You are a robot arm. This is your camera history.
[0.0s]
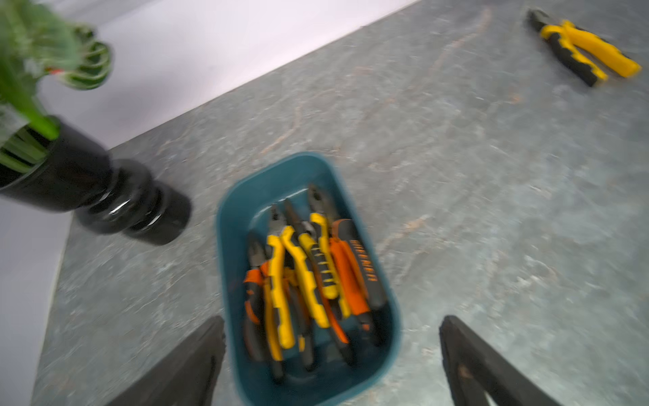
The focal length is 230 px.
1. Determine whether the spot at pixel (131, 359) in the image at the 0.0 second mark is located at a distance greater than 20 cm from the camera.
Yes.
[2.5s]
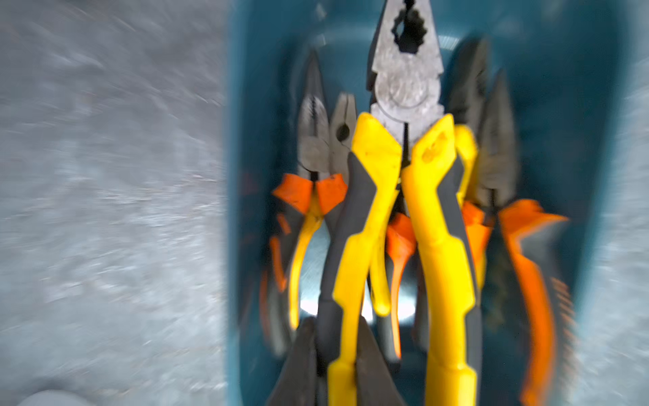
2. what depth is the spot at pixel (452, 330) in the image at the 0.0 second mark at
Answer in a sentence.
In camera coordinates, the spot at pixel (452, 330) in the image at the 0.0 second mark has a depth of 8.2 cm.
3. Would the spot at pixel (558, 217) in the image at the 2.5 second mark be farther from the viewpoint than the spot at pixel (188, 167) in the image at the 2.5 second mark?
No.
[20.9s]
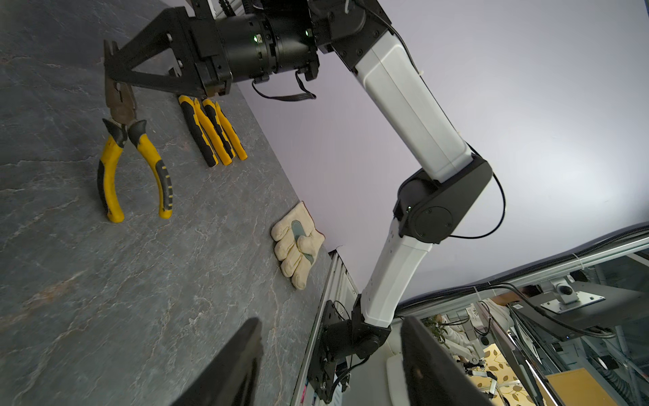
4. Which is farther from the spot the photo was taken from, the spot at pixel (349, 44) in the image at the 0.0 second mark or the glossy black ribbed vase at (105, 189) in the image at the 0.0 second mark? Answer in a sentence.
Of the two, the spot at pixel (349, 44) in the image at the 0.0 second mark and the glossy black ribbed vase at (105, 189) in the image at the 0.0 second mark, the farther is the spot at pixel (349, 44) in the image at the 0.0 second mark.
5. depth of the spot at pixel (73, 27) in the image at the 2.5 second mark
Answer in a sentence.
From the lens, the spot at pixel (73, 27) in the image at the 2.5 second mark is about 15.0 cm away.
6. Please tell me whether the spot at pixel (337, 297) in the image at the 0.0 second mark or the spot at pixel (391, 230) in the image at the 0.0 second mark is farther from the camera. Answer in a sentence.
Of the two, the spot at pixel (337, 297) in the image at the 0.0 second mark and the spot at pixel (391, 230) in the image at the 0.0 second mark, the farther is the spot at pixel (391, 230) in the image at the 0.0 second mark.
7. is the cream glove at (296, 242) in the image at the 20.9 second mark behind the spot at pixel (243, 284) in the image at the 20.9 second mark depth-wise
Yes.
